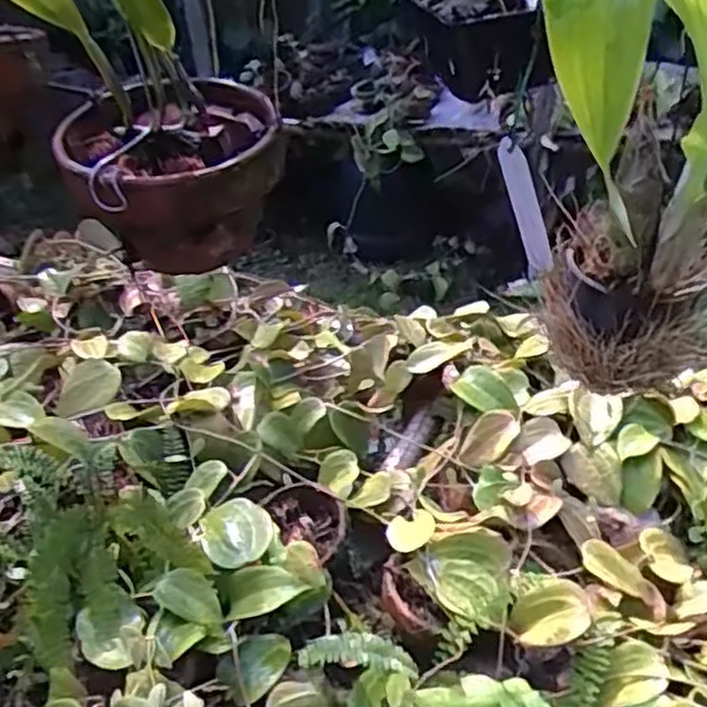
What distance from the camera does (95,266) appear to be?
1561 mm

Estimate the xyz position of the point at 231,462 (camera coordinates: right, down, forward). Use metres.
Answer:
(-0.187, 0.167, 1.142)

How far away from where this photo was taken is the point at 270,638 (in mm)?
919

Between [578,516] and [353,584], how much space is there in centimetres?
34.6

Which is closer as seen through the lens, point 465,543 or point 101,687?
point 101,687

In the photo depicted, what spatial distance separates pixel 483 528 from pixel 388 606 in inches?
6.42

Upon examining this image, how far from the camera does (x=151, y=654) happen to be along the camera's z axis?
2.731ft

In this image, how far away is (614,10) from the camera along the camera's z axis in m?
0.122

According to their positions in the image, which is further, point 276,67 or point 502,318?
point 276,67

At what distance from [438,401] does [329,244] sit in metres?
1.649

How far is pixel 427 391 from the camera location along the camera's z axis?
1.390 m

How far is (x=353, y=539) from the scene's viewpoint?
1104 mm

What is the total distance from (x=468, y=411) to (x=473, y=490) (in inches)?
7.67

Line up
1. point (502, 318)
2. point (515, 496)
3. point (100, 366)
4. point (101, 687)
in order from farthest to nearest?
point (502, 318) → point (100, 366) → point (515, 496) → point (101, 687)

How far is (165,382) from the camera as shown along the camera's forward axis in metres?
1.336

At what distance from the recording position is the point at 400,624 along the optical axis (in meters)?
0.955

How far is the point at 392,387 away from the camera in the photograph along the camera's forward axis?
4.270 feet

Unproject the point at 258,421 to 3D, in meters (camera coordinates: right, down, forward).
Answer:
(-0.157, 0.112, 1.236)

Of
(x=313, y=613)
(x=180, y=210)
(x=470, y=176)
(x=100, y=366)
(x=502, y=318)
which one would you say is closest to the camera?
(x=180, y=210)

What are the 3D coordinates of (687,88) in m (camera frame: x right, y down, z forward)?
(0.158, -0.125, 0.353)

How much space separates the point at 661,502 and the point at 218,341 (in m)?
0.836

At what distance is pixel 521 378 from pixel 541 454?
0.522ft

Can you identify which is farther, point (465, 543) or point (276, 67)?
point (276, 67)
